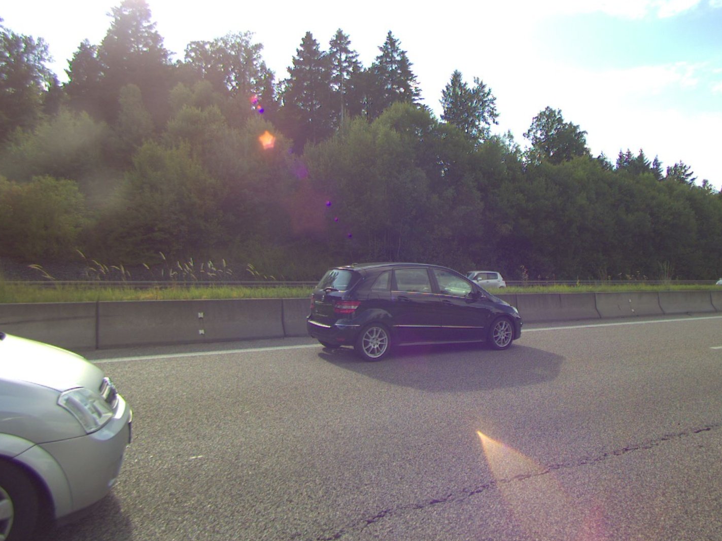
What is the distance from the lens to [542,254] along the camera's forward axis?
147ft

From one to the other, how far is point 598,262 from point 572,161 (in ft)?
36.0

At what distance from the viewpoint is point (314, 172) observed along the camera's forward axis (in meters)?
34.4

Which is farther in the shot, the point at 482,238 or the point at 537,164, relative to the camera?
the point at 537,164

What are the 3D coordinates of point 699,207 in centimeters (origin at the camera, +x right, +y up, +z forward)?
(4170, 741, 6037)

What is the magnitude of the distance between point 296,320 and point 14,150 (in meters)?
50.7

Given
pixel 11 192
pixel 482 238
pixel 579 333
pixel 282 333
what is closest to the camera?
pixel 282 333

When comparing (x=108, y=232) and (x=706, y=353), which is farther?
(x=108, y=232)

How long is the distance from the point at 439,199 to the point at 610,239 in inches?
891

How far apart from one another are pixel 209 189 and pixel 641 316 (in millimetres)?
27399

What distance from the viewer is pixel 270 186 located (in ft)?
127

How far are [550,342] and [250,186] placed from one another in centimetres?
3234

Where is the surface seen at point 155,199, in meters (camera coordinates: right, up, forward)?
(-12.39, 4.16, 30.41)

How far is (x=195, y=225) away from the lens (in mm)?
33392

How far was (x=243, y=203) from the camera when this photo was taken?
3529cm

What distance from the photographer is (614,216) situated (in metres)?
51.2

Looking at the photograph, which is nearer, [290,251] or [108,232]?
[108,232]

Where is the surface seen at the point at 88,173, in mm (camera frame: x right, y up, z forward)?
(-25645, 8833, 47546)

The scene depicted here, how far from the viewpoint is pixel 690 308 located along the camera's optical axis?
59.6ft

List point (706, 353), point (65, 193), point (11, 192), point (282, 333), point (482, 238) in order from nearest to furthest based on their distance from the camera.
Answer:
point (282, 333), point (706, 353), point (11, 192), point (65, 193), point (482, 238)

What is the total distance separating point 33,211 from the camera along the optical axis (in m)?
28.6

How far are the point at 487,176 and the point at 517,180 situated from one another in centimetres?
284

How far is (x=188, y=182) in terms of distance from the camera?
110ft
